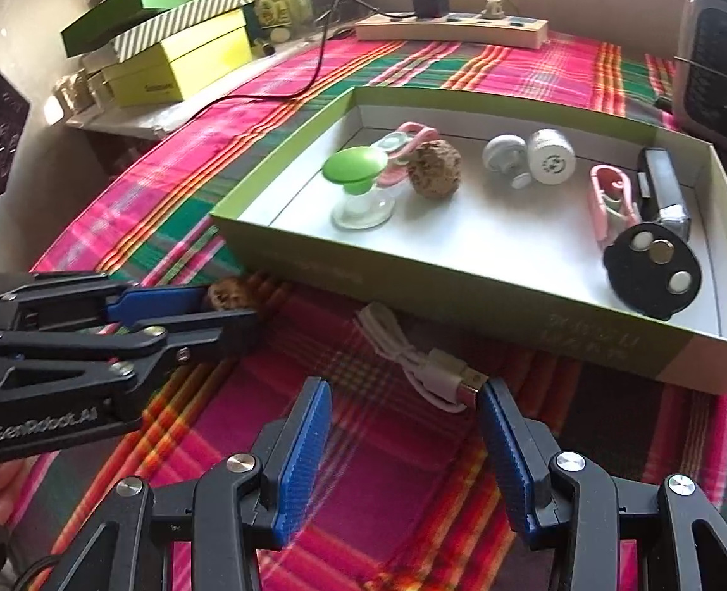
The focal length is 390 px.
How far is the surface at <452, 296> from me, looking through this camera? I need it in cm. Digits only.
13.4
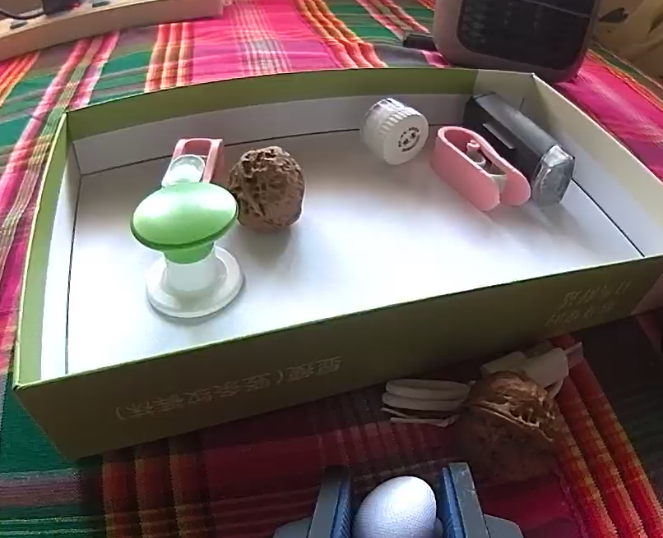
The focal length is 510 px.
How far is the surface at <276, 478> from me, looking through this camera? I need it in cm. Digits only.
12.5
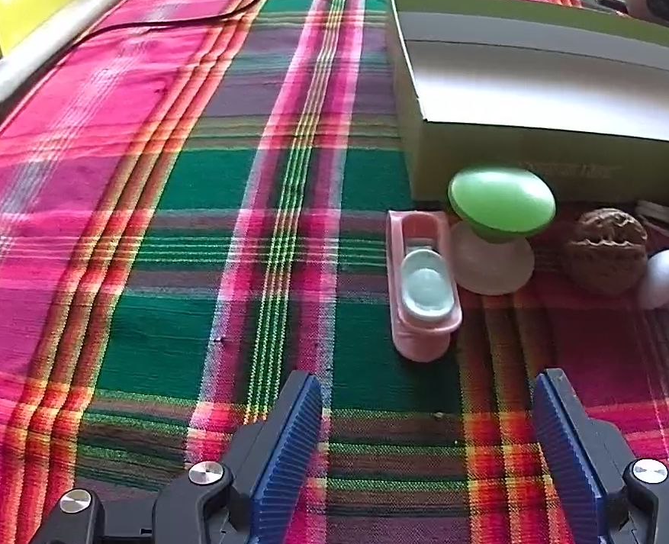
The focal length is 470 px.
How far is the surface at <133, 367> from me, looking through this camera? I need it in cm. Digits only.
13.7
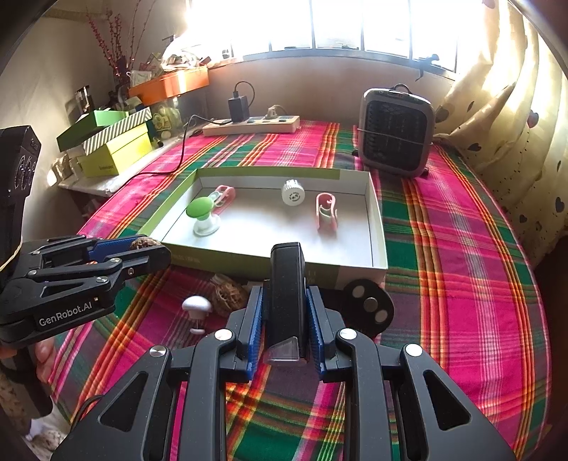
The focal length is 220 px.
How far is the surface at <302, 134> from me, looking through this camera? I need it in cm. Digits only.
45.4
